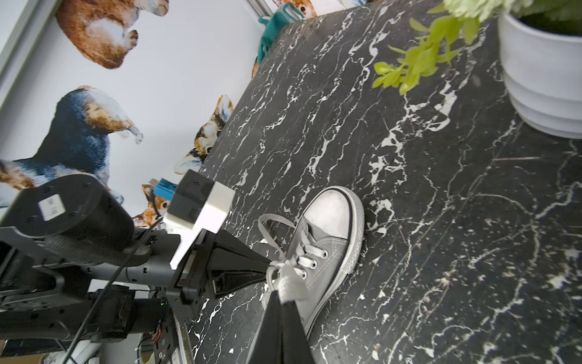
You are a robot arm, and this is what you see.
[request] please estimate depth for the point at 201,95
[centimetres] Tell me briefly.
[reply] About 64.5 centimeters from the camera.
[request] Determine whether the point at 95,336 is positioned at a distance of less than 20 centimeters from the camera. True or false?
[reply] False.
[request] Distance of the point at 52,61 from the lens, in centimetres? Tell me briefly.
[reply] Roughly 45.4 centimeters from the viewpoint.
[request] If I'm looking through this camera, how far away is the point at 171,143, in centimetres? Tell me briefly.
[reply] 64.3 centimeters.
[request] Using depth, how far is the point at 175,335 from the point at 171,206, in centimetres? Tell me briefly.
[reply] Roughly 11.2 centimeters in a straight line.
